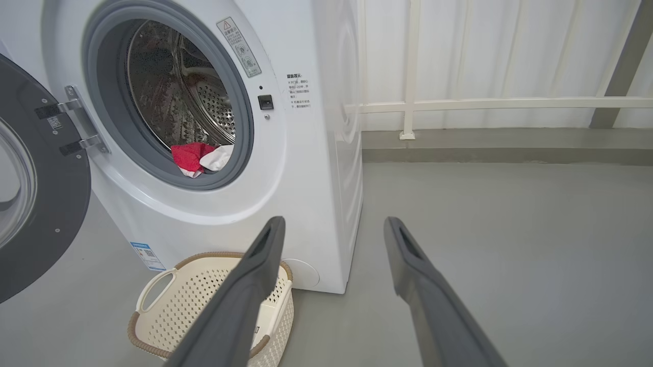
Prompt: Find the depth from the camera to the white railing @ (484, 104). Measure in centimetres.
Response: 106.6 cm

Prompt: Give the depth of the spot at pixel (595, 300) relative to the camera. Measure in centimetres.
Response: 50.2 cm

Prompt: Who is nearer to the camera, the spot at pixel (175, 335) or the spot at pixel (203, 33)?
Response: the spot at pixel (203, 33)

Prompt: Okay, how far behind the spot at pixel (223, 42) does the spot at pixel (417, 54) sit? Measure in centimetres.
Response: 67.1 cm

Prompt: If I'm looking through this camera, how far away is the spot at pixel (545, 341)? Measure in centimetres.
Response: 45.5 cm

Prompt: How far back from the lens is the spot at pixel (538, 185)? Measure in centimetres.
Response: 87.3 cm

